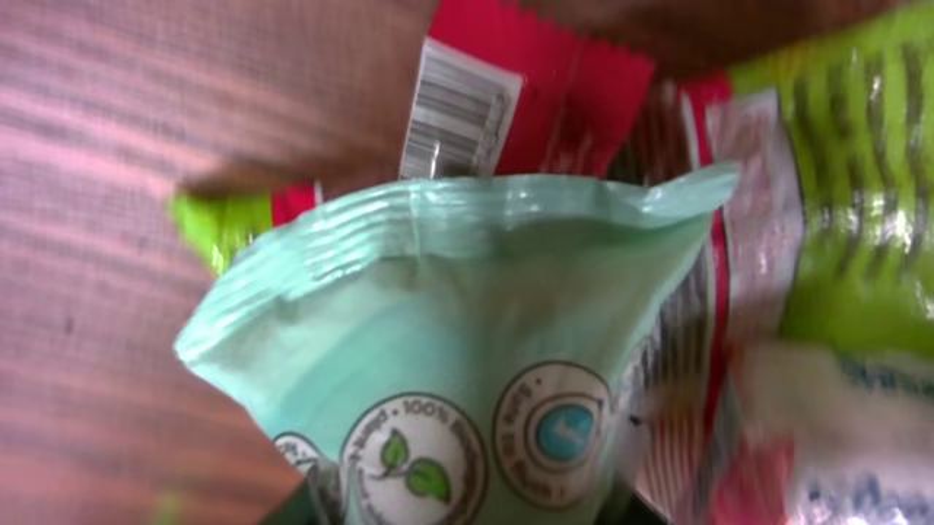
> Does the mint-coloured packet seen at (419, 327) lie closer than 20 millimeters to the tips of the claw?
no
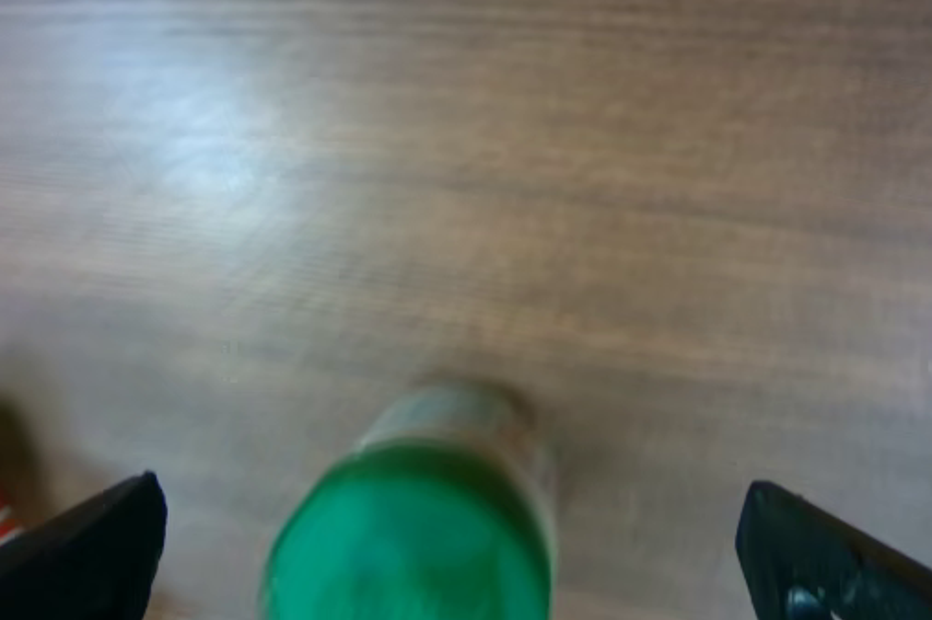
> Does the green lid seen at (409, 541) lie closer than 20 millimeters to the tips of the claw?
no
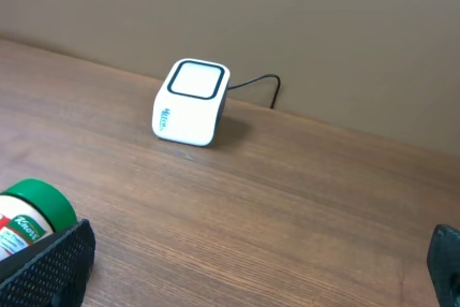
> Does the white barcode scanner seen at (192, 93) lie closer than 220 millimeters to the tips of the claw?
no
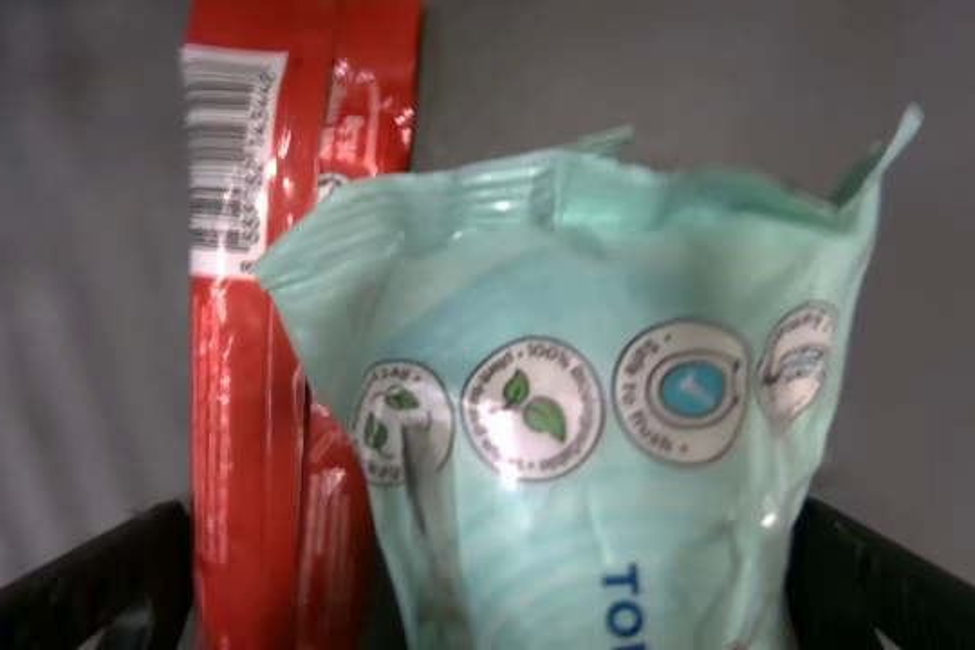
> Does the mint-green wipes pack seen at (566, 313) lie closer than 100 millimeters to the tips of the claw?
yes
